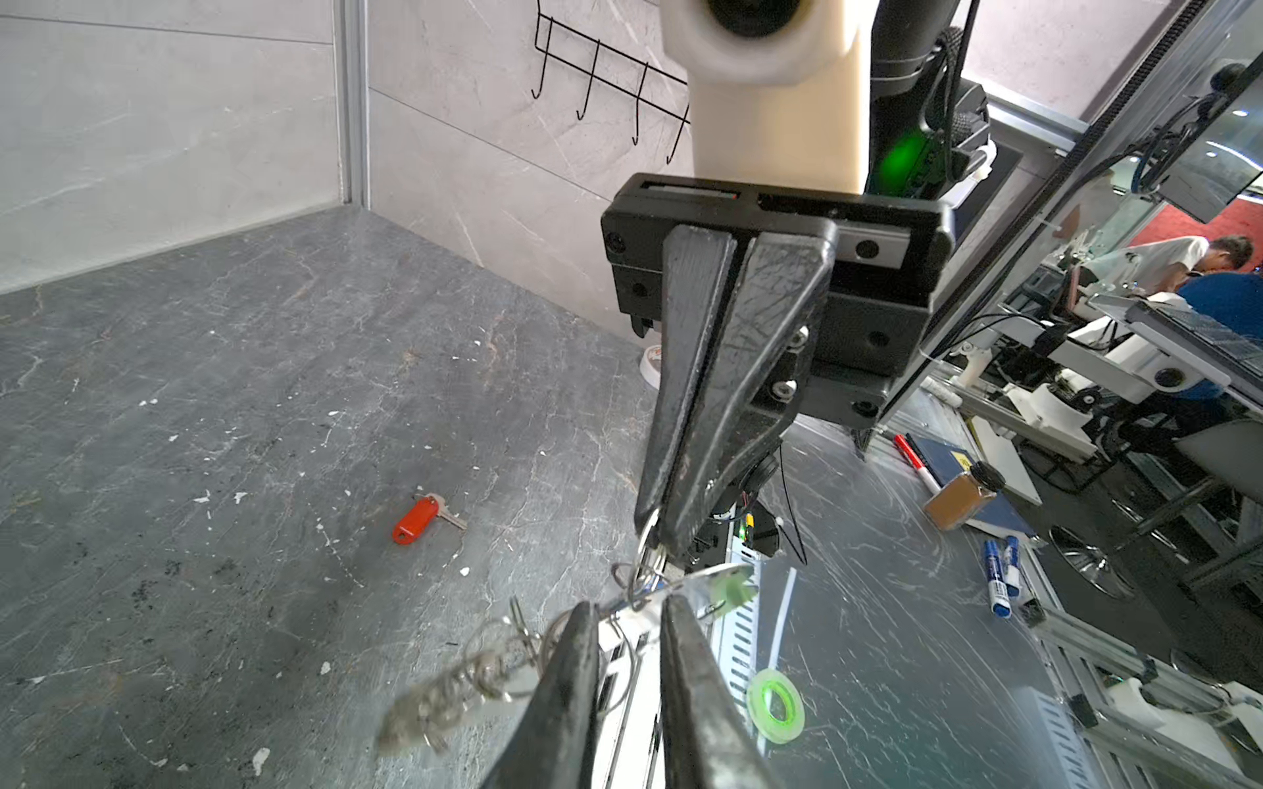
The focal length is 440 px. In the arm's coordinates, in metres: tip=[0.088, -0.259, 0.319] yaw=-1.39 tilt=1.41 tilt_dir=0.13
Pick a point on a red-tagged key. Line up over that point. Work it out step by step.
Red-tagged key: pixel (416, 521)
Spot straight below the gripper: below the image
Error right in the image ≈ -0.115 m
Error up in the image ≈ 0.216 m
Image right, in the arm's axes = (cos(yaw), sin(yaw)) = (cos(-1.39), sin(-1.39)) = (0.180, -0.984)
Image up, in the arm's axes = (-sin(yaw), cos(yaw)) = (0.984, 0.180)
Move = error right × image right + error up × image up = -0.115 × (0.180, -0.984) + 0.216 × (0.984, 0.180) = (0.192, 0.152) m
Target = tip + move = (0.088, -0.259) + (0.192, 0.152) = (0.280, -0.107) m
Length of the move = √(0.192² + 0.152²) = 0.245 m
Lined up to begin with (within 0.02 m)? 0.245 ≥ 0.02, so no
